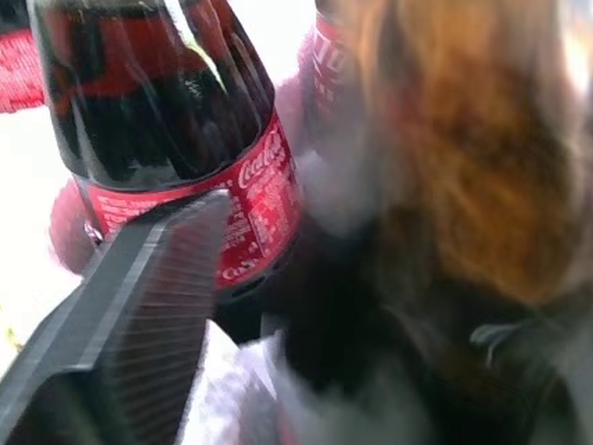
Query: What's the range from the camera to the point at [131, 164]? (Unit: centimeters)
Result: 12.7 centimetres
Query: Is the point at [128, 206] or the point at [144, 296] the nearer one?
Result: the point at [144, 296]
Query: From the camera, how far is the point at [141, 277]? (Unit: centimeters)
Result: 7.0 centimetres
Query: Camera distance of the point at [70, 57]? (Unit: centimeters)
Result: 11.9 centimetres
Query: distance from camera to the point at [205, 198]? (Unit: centimeters)
Result: 11.2 centimetres
